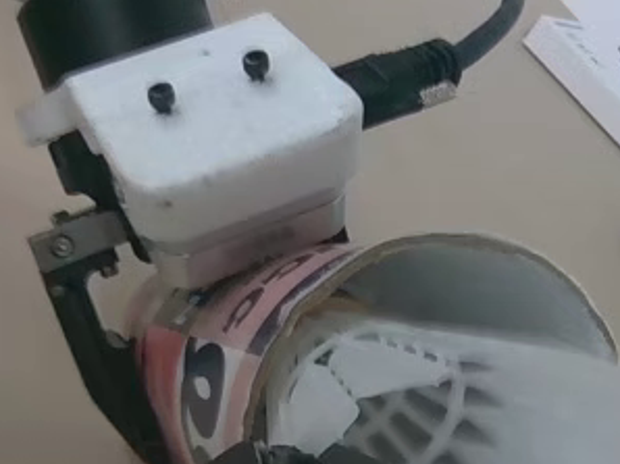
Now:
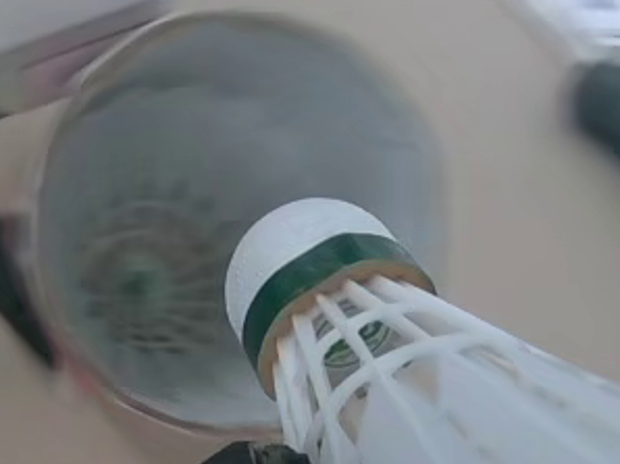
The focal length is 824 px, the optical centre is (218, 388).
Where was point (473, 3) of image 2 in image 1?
[558, 126]
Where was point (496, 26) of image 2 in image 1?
[581, 149]
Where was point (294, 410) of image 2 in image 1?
moved
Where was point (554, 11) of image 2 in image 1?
out of view
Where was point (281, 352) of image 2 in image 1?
out of view
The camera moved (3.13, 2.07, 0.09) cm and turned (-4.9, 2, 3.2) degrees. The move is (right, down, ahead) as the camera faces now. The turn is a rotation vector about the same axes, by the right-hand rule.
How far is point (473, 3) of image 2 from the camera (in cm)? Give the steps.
Same point in image 1: (558, 126)
Lens distortion: small
Corrected for the turn = (558, 126) rotated by (4.9, -2, -3.2) degrees = (518, 32)
Disparity in x = 518 - 473 = 45 px
Pixels from centre = 518 - 218 = 300 px
Depth = (focal length × move right - pixels from centre × move ahead) / disparity = (824 × 3.13 - 300 × 0.09) / 45 = (2579.12 - 27) / 45 = 2552.12 / 45 = 56.7 cm
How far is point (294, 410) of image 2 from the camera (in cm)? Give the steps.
Same point in image 1: it moved, so can't triangulate
Estimated depth ≈ 9.0 cm
